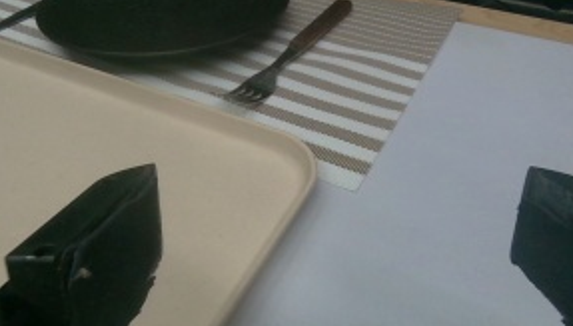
Tell me the distance from the viewpoint to the spot at 200,215. Use m.
=> 0.219 metres
Tell me which of the spot at 424,255 and the spot at 520,117 is more distant from the lens.
=> the spot at 520,117
Which is farther away in this picture, the spot at 220,257 or the spot at 558,193?
=> the spot at 220,257
How far are the spot at 558,193 and the spot at 220,257 from each other, in m?
=> 0.150 metres
